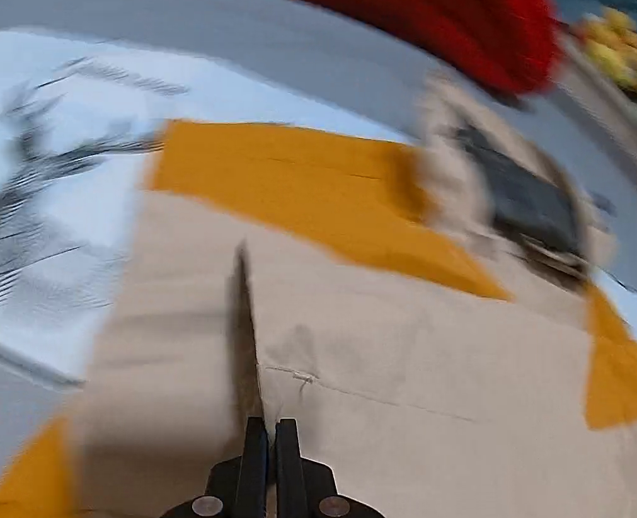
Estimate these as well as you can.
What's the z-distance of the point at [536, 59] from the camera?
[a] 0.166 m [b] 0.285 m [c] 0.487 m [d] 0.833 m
c
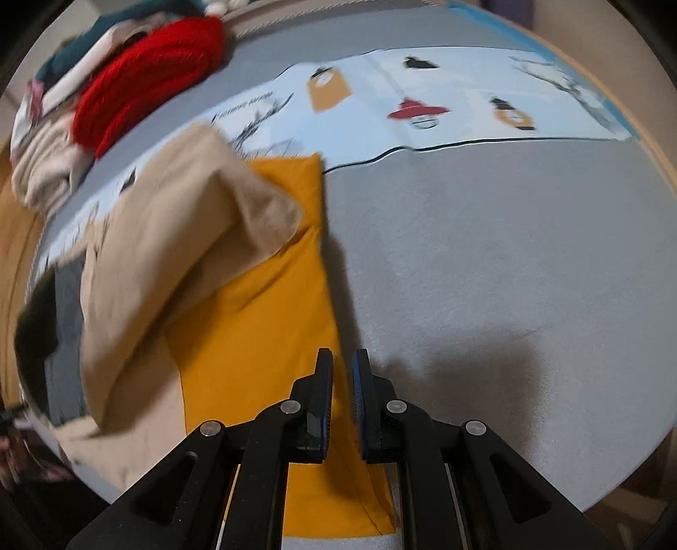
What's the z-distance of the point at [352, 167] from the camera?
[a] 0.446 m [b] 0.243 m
b
